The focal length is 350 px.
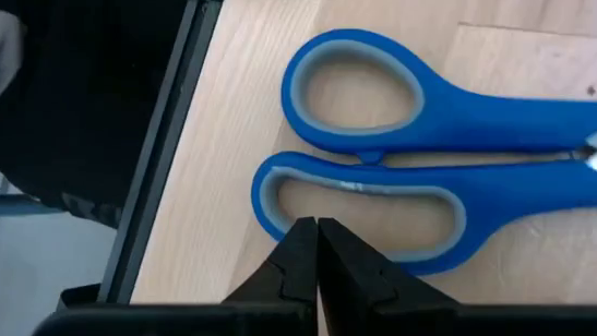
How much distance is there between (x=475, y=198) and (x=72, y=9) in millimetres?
521

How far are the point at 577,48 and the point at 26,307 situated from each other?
1.903 metres

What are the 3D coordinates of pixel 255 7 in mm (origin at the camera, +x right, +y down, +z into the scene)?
(-17, -62, 135)

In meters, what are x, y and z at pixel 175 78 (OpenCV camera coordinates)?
(-0.053, -0.039, 0.149)

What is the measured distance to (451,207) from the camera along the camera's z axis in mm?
100

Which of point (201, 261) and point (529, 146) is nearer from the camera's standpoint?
point (529, 146)

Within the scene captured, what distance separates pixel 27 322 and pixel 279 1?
184.3 centimetres

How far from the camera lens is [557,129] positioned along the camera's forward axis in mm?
87

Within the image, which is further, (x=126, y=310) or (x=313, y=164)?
(x=313, y=164)

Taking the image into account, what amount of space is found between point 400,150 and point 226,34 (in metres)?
0.084

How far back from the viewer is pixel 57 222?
4.499 feet

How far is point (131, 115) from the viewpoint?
43.2cm

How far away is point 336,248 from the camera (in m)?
0.082

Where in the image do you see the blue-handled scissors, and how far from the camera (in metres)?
(408, 158), 0.106 metres

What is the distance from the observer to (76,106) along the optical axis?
0.439 meters

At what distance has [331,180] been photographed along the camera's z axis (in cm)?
10.6

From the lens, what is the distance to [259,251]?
0.125 meters

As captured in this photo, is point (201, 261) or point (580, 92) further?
point (201, 261)
